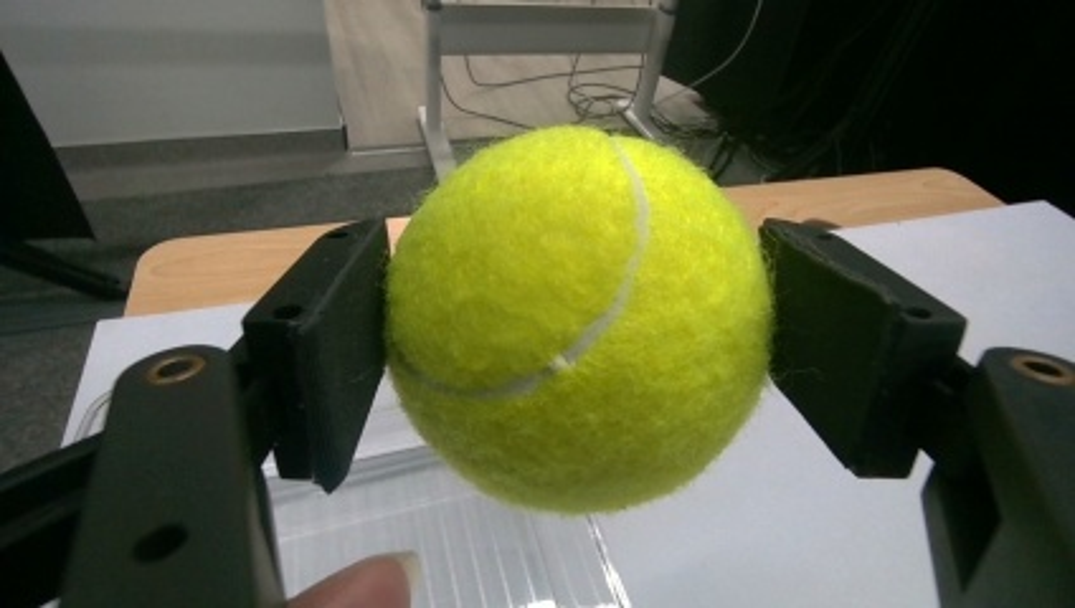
For my lab report, what is the width of the tennis ball seen at <579, 307>?
Answer: 0.067 m
Looking at this photo, what's the depth of the tennis ball seen at <579, 307>?
Answer: 0.082 m
